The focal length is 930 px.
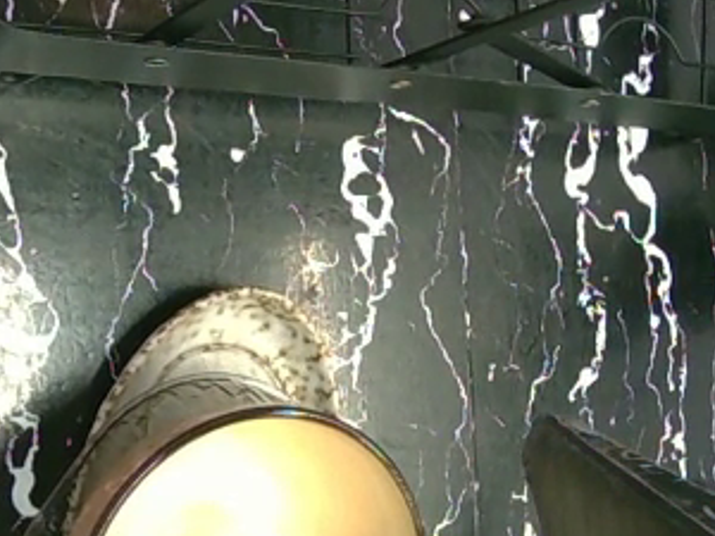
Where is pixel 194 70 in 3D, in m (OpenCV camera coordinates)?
(-0.056, -0.067, 0.314)

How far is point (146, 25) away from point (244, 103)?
0.163 ft

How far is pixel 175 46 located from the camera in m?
0.29

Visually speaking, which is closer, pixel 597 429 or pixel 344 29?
pixel 344 29

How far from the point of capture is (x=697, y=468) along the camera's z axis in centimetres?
52.9

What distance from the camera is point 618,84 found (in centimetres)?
49.8

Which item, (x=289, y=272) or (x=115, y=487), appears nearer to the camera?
(x=115, y=487)

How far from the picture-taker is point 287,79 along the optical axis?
33.7cm

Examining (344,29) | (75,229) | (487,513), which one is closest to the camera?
(75,229)

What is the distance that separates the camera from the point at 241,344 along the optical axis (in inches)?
14.65

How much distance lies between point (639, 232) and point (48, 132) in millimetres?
313

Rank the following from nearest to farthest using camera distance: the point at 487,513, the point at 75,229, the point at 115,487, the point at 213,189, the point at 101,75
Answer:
the point at 115,487 → the point at 101,75 → the point at 75,229 → the point at 213,189 → the point at 487,513

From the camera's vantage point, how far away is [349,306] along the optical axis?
406mm

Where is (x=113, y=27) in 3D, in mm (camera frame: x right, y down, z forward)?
(-93, -91, 351)

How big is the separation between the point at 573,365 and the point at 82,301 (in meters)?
0.25

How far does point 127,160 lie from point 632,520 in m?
0.28

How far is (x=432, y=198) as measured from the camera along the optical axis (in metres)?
0.43

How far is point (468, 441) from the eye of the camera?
1.448 feet

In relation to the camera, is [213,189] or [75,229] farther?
[213,189]

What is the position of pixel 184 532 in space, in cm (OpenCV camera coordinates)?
(-6.4, 9.8, 33.6)

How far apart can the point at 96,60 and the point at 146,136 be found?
0.06 m

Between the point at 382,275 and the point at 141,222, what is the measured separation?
11.4 centimetres

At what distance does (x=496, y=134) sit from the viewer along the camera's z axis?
453 mm
